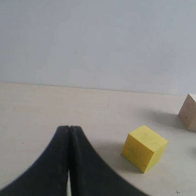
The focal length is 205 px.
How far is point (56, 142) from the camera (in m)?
0.09
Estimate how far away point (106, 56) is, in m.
0.66
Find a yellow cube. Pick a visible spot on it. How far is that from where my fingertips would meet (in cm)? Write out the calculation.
Where the fingertips would meet: pixel (71, 141), depth: about 12.0 cm
Yellow cube: pixel (144, 148), depth: about 40.6 cm
Forward = object depth - fingertip depth = 40.6 - 12.0 = 28.6 cm
Right of the fingertips: about 14.6 cm
Down from the fingertips: about 9.0 cm
Distance = sqrt(forward^2 + right^2 + down^2) = sqrt(28.6^2 + 14.6^2 + 9.0^2) = 33.3 cm
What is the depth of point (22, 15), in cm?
56.4
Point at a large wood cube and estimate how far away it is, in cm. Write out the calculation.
Location: (193, 112)
Edge pixels: (190, 93), (190, 131)
Size in pixels = 131 - 93 = 38 px
Real size: about 10.5 cm
Depth = focal length * real size / size in pixels = 205 * 10.5 / 38 = 56.6 cm
